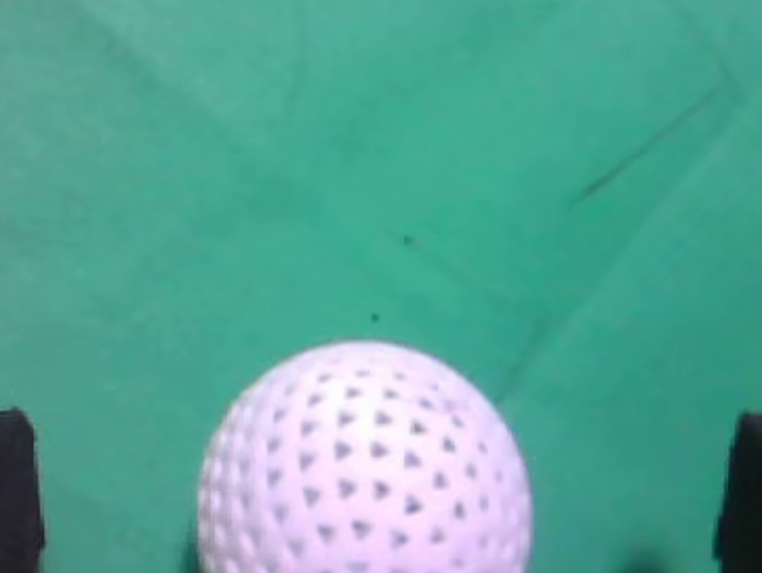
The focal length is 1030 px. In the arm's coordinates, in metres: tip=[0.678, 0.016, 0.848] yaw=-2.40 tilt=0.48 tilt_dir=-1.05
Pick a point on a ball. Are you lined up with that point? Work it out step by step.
Ball: pixel (367, 508)
Going straight down, the gripper lands at: (389, 493)
Error right in the picture ≈ -0.004 m
Error up in the picture ≈ 0.001 m
Picture right, in the arm's axes = (cos(yaw), sin(yaw)) = (cos(-2.40), sin(-2.40)) = (-0.737, -0.675)
Picture up, in the arm's axes = (-sin(yaw), cos(yaw)) = (0.675, -0.737)
Move = error right × picture right + error up × picture up = -0.004 × (-0.737, -0.675) + 0.001 × (0.675, -0.737) = (0.004, 0.002) m
Goal = tip + move = (0.678, 0.016) + (0.004, 0.002) = (0.682, 0.018) m
Length of the move = √(0.004² + 0.002²) = 0.004 m
Lined up (within 0.02 m)? 0.004 < 0.02, so yes
